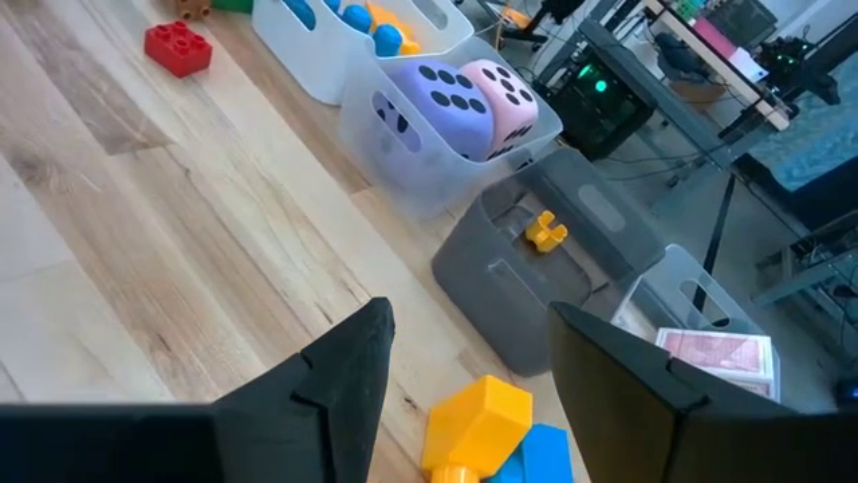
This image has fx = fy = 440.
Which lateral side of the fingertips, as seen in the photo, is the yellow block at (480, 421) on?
Right
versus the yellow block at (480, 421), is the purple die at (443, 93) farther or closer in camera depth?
Farther
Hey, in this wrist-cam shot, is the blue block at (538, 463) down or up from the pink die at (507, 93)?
Down
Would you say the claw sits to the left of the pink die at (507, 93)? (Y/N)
Y
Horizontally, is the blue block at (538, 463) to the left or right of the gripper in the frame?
Right
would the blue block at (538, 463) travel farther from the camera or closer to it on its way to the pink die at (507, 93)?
Farther
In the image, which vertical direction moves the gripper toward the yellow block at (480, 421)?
Down
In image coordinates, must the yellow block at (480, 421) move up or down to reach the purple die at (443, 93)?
Up
